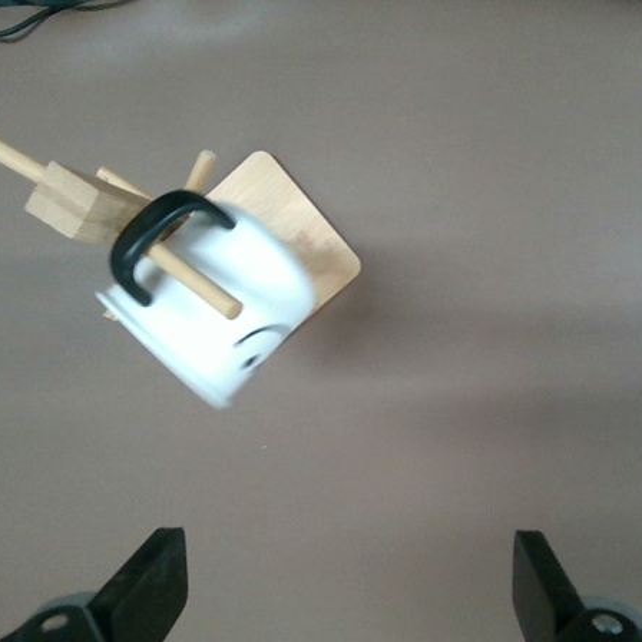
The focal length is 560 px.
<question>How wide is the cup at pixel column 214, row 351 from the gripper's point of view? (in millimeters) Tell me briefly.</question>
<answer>roughly 99 mm</answer>
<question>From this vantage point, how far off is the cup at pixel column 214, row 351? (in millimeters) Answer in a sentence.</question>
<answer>Its depth is about 293 mm.</answer>
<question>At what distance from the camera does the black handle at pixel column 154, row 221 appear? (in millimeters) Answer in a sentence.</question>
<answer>I'd estimate 261 mm.</answer>
